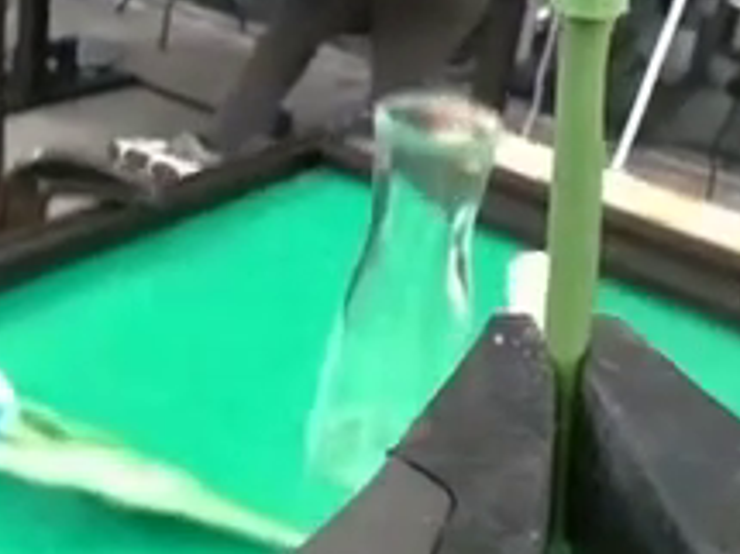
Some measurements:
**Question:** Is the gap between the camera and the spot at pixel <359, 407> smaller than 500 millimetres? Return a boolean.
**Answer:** True

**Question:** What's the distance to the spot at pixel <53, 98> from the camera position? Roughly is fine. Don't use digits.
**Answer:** Two thousand nine hundred eighty-six millimetres.

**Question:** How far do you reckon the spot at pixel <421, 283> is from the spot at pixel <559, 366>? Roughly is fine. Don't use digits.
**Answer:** Three hundred six millimetres.

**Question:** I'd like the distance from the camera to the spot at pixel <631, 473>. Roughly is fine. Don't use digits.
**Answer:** Seventy-seven millimetres.

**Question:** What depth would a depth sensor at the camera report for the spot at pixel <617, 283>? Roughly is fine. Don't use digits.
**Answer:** Six hundred eleven millimetres.

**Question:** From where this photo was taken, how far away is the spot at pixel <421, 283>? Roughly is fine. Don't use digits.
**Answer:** Four hundred four millimetres.

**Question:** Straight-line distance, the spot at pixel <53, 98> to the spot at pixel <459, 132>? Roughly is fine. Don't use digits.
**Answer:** Two thousand seven hundred seventy-six millimetres.

